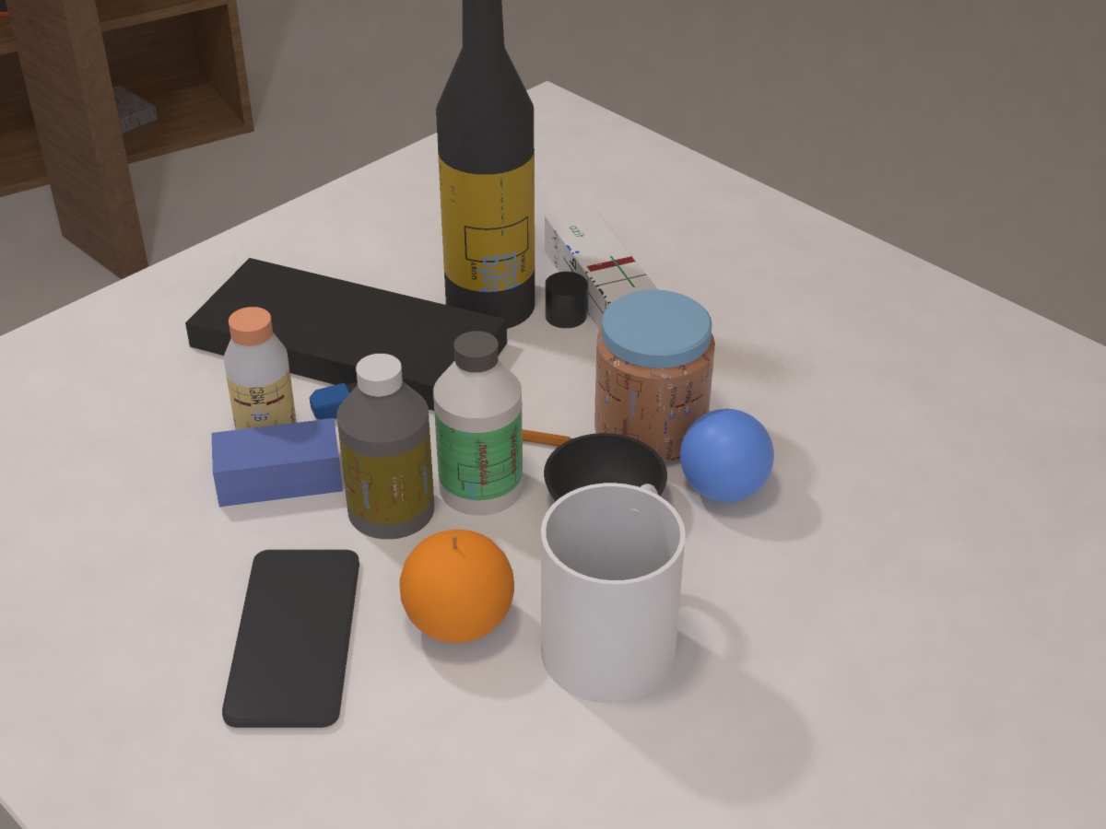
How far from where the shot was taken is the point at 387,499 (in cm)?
104.6

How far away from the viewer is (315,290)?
4.132ft

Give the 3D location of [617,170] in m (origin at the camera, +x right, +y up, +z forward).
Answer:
(0.062, 0.235, 1.460)

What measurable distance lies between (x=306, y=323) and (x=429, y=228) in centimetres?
20.3

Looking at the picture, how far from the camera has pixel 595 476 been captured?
1.116m

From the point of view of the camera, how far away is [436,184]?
1.439m

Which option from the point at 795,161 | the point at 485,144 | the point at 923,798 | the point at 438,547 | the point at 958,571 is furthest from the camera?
the point at 795,161

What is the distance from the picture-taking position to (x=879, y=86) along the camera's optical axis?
10.000 ft

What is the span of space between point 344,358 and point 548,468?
0.679ft

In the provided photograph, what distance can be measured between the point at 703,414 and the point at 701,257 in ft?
0.869

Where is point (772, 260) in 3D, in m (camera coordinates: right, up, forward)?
(0.195, 0.137, 1.343)

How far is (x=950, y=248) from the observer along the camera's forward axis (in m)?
2.597

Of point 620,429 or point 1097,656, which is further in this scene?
point 620,429

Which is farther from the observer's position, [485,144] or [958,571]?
[485,144]

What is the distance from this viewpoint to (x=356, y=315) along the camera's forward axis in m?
1.233

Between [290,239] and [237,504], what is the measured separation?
350 millimetres

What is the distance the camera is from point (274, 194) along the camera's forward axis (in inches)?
107.14

